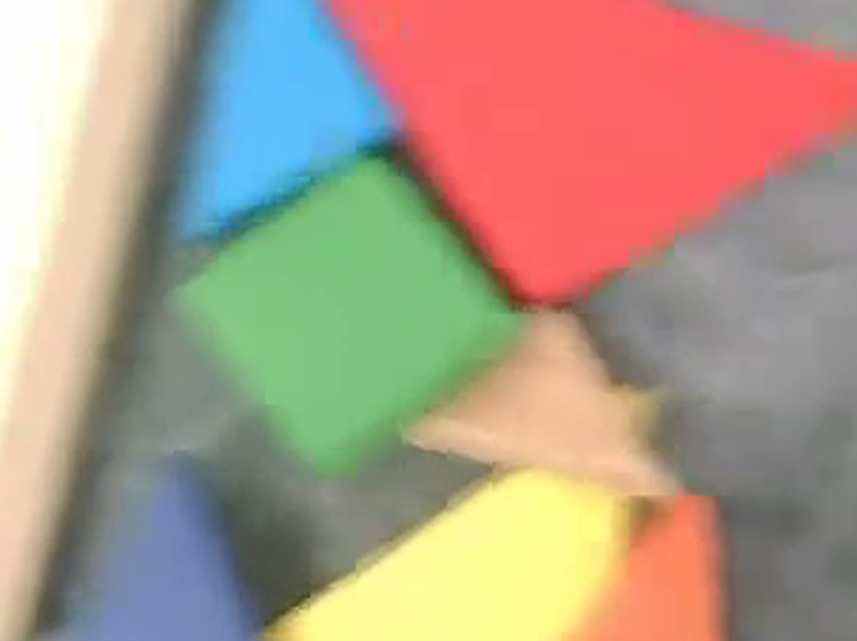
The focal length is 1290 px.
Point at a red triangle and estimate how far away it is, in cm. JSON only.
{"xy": [587, 118], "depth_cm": 19.0}
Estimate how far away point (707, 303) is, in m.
0.195
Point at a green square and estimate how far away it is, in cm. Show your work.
Pixel: (348, 309)
Edge pixels: (249, 391), (452, 231)
Size in pixels = √((452 − 249)² + (391 − 231)²) = 258 px
Physical size ≈ 3.6 cm
Distance from the camera = focal length × physical size / size in pixels = 1290 × 3.6 / 258 = 18.0 cm
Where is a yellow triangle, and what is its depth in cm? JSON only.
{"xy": [488, 588], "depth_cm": 18.4}
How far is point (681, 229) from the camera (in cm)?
19.3
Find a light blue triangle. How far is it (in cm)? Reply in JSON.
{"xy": [291, 103], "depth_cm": 17.8}
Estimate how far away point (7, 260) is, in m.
0.177
